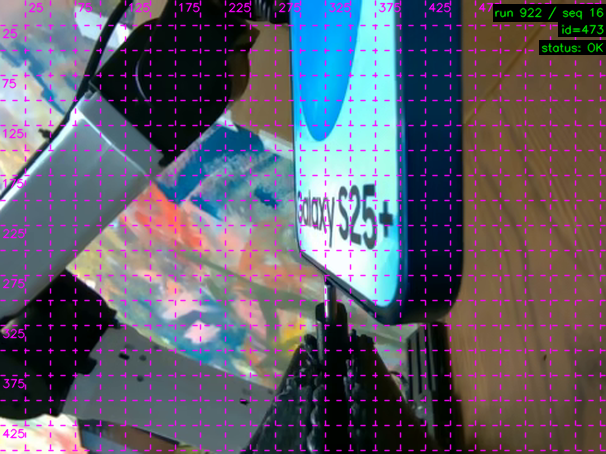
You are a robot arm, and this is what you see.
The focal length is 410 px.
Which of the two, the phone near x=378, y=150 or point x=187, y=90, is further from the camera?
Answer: Point x=187, y=90
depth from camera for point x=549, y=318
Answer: 36.6 cm
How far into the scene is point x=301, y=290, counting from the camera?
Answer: 112.4 cm
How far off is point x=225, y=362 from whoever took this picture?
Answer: 141.8 cm
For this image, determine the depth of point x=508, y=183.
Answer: 52.1 cm
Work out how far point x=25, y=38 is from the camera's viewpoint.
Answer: 77.5 cm
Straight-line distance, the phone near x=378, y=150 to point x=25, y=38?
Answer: 94.9 cm
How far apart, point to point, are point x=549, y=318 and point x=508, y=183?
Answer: 21.4 cm
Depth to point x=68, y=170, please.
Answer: 23.8 cm
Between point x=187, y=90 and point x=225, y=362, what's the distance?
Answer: 133.3 cm
